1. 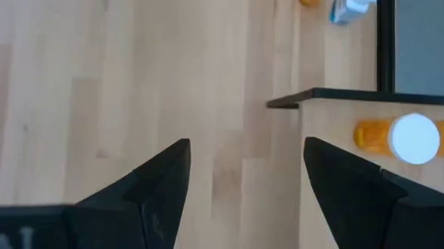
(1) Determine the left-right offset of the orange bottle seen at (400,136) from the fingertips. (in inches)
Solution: right 5.6
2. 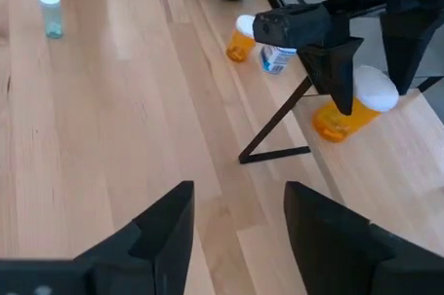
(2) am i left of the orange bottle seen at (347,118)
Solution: Yes.
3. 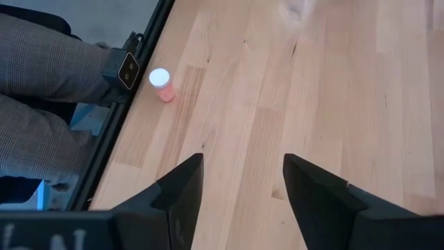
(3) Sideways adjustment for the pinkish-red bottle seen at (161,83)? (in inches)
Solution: left 3.6
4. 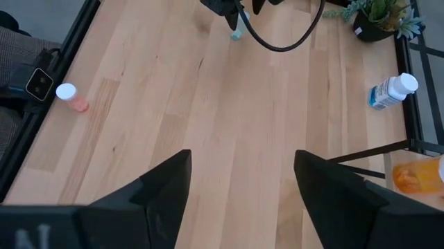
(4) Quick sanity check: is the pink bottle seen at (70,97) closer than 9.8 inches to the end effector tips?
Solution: No.
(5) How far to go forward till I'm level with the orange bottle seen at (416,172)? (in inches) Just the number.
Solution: 5.4
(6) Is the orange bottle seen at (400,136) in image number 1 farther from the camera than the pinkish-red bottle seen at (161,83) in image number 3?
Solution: No.
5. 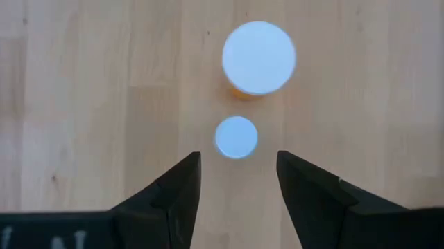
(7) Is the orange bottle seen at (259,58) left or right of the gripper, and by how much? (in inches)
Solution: right 0.5
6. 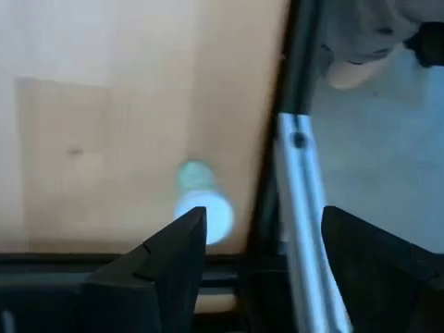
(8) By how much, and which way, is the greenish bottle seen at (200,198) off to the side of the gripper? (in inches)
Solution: left 1.0
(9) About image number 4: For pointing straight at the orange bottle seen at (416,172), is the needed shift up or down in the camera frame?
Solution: down
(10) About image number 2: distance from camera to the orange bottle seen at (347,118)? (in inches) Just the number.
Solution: 11.3
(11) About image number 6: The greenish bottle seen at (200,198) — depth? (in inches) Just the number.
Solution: 5.4
